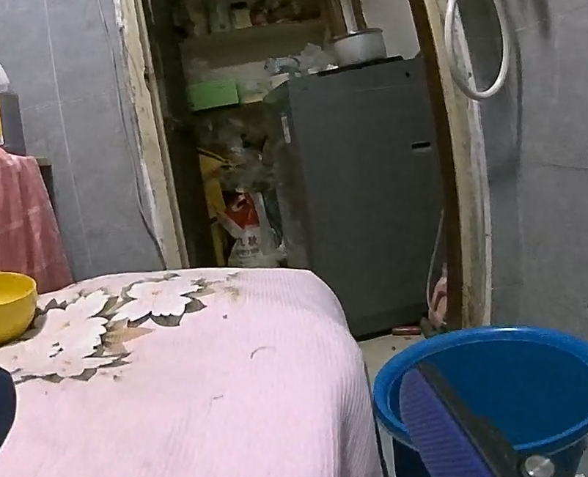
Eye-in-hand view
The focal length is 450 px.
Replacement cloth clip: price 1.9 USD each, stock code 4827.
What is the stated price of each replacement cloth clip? The stated price is 1.9 USD each.
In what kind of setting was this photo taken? The photo was taken indoors, in what appears to be a cluttered household room facing an open doorway.
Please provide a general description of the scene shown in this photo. The photo shows a cramped indoor area with grey walls, where a pink cloth with a floral pattern covers a surface in the foreground and a large blue tub stands to the right. Behind them, a worn door frame opens onto a space with a tall dark grey appliance resembling a refrigerator, which has a metal pot on top. Cluttered shelves holding bags and assorted items are visible beside it.
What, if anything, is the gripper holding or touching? Nothing that can be clearly seen.
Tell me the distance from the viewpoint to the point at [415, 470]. The range from the camera to the point at [415, 470] is 366 millimetres.
